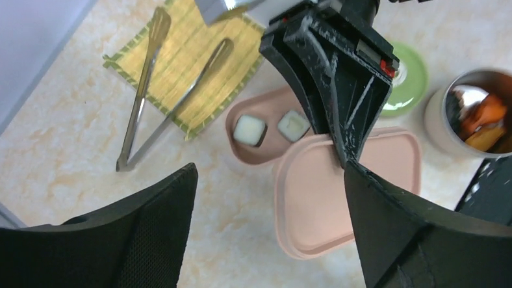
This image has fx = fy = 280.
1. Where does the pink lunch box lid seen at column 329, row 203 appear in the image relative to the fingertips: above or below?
below
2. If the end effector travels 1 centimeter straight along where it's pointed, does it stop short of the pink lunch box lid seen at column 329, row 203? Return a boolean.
true
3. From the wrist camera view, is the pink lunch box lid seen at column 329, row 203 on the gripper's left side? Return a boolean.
false
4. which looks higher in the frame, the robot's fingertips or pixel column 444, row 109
pixel column 444, row 109
